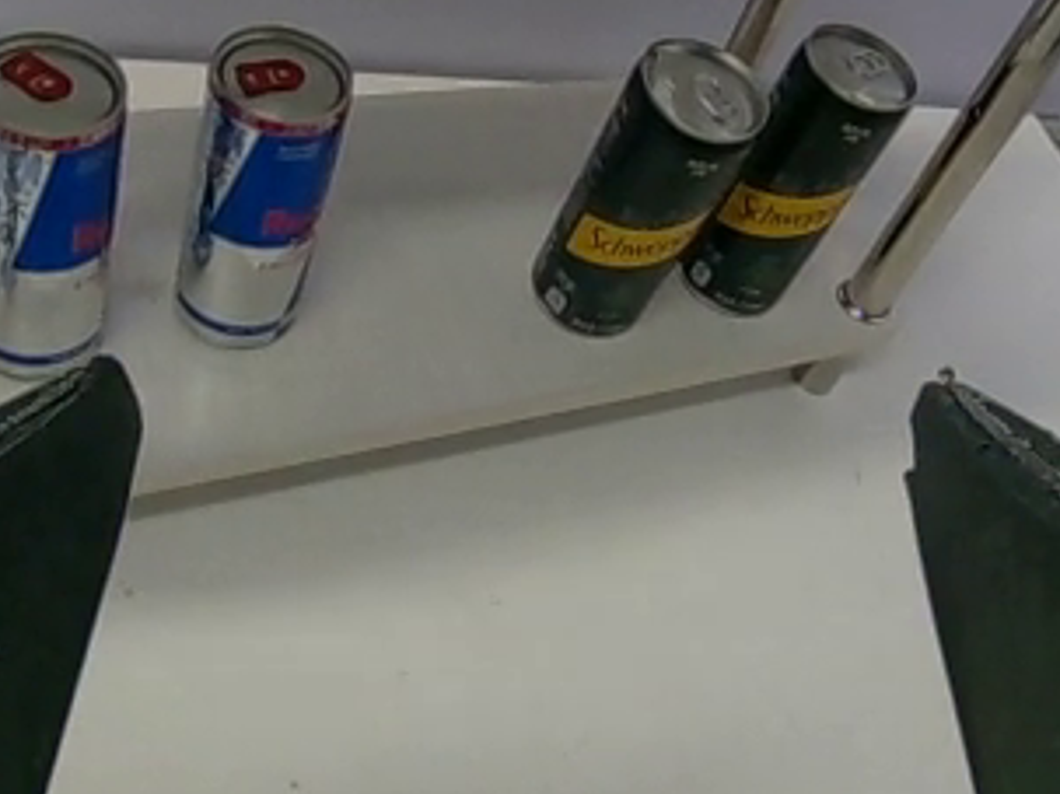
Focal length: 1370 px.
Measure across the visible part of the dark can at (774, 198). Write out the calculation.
Actual span ≈ 14.9 cm
Endpoints: (709, 298), (880, 41)
Span in the image = √((880 − 709)² + (298 − 41)²) = 309 px
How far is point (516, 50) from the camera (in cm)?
84.0
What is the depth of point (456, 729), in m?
0.559
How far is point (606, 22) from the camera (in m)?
0.842
